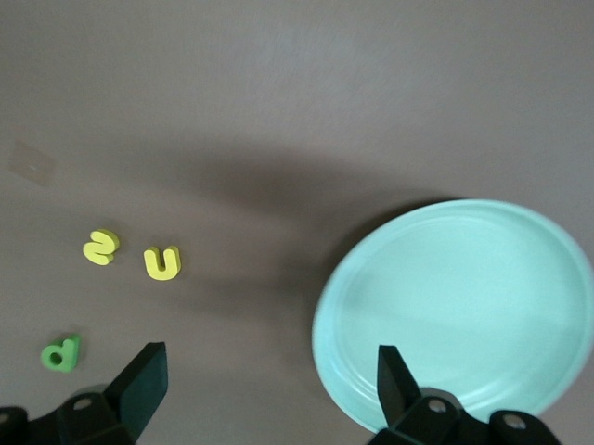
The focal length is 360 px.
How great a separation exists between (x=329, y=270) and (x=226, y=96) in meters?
0.142

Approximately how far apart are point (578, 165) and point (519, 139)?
48 mm

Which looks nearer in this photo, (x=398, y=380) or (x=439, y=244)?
(x=398, y=380)

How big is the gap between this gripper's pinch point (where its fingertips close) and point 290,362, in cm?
13.9

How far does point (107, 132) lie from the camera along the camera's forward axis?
0.802ft

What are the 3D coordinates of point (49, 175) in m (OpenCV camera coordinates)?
(-0.177, -0.034, 0.253)

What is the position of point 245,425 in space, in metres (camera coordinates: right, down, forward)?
(-0.047, 0.175, 0.309)

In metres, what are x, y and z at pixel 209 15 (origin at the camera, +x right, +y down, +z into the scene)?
(-0.057, -0.132, 0.225)

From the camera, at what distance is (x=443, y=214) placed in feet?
0.816

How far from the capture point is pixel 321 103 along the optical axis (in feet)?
0.782

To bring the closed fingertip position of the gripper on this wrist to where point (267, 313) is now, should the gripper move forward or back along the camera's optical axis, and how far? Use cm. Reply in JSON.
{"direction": "forward", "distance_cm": 11.7}

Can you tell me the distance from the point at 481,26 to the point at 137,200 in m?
0.258

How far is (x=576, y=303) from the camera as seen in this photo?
25.3cm

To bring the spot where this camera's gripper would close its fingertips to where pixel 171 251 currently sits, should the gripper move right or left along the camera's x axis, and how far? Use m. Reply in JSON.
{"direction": "left", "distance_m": 0.082}

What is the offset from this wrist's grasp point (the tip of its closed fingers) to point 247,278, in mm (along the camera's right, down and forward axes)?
(-29, -18, 109)

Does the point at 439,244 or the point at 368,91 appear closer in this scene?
the point at 368,91

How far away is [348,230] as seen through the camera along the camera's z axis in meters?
0.262

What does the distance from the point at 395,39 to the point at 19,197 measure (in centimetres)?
28.3

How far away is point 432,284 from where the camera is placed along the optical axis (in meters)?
0.268

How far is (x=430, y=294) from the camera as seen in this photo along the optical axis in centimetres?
27.0

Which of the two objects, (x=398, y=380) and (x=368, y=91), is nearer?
(x=398, y=380)

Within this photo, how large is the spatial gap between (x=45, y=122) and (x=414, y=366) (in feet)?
1.067

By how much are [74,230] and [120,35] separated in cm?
14.0

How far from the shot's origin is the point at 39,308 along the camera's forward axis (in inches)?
11.09

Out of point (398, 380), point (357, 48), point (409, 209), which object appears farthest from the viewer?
point (409, 209)

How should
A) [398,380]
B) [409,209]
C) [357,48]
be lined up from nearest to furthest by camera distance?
1. [398,380]
2. [357,48]
3. [409,209]

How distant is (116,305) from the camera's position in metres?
0.280
